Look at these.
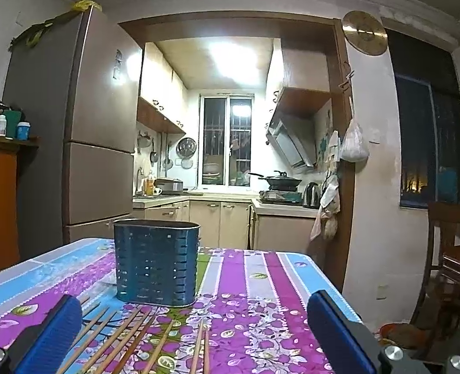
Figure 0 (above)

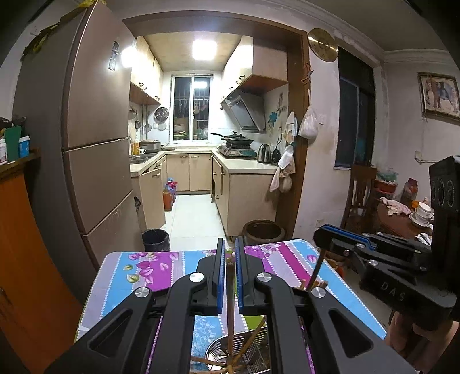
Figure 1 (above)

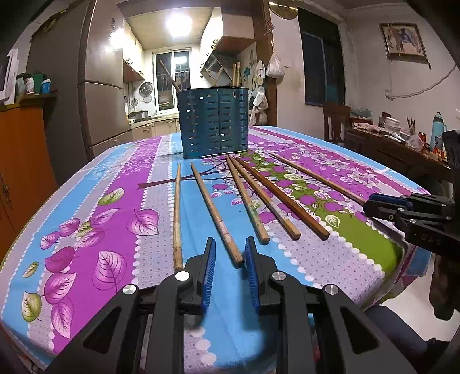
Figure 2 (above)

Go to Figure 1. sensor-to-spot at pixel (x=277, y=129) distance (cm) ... 177.1
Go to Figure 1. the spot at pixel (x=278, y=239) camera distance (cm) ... 141.9
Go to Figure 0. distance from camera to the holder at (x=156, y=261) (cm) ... 42.4
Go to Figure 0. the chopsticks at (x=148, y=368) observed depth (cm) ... 24.9
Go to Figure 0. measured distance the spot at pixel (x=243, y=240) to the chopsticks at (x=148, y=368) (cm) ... 312.4
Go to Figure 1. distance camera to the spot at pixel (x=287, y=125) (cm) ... 137.0
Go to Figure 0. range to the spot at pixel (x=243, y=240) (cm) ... 332.8
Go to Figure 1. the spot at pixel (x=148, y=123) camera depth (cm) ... 286.5
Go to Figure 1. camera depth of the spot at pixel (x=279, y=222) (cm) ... 176.2
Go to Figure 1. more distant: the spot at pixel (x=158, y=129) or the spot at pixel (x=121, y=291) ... spot at pixel (x=158, y=129)
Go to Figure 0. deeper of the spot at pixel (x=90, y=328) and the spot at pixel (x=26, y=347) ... spot at pixel (x=90, y=328)
